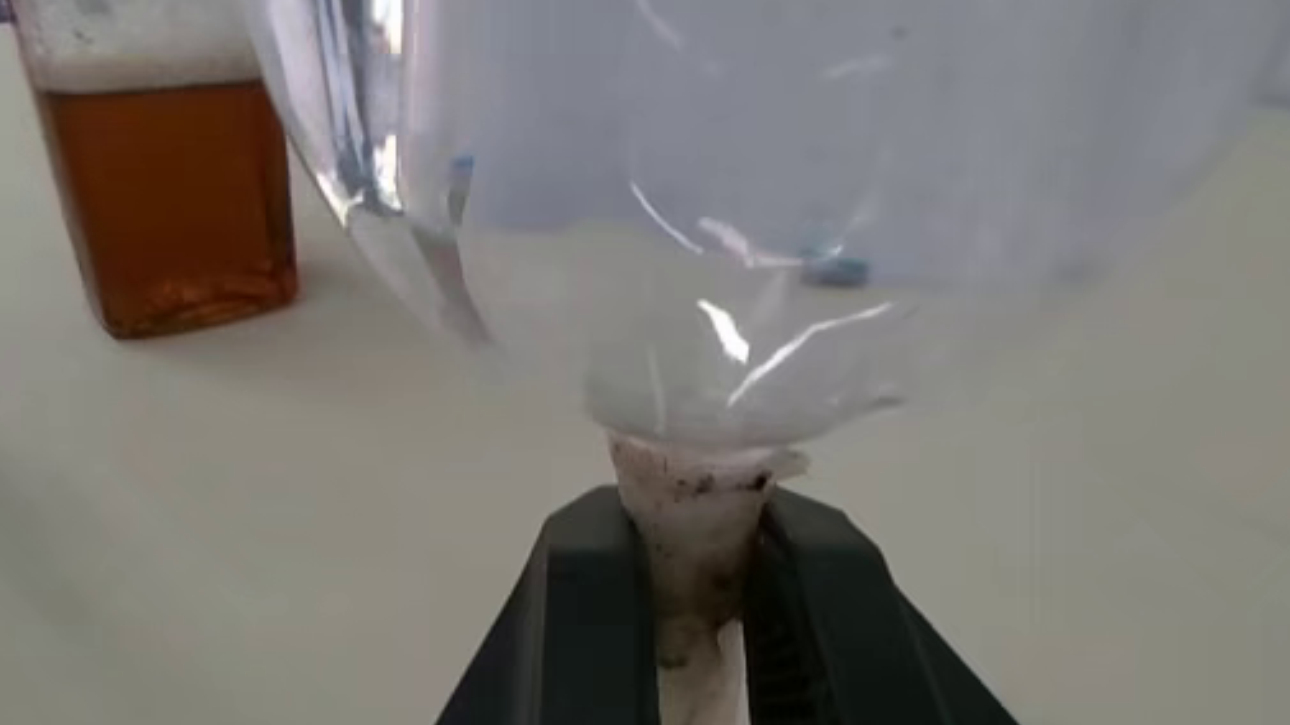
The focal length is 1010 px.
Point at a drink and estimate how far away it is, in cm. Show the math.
Pixel: (151, 205)
Edges: (161, 91), (180, 330)
Size in pixels = √((180 - 161)² + (330 - 91)²) = 240 px
Physical size ≈ 6.3 cm
Distance = focal length · physical size / size in pixels = 1010 · 6.3 / 240 = 26.5 cm
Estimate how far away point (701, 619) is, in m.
0.088
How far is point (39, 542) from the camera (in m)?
0.195
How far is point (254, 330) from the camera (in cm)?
27.7
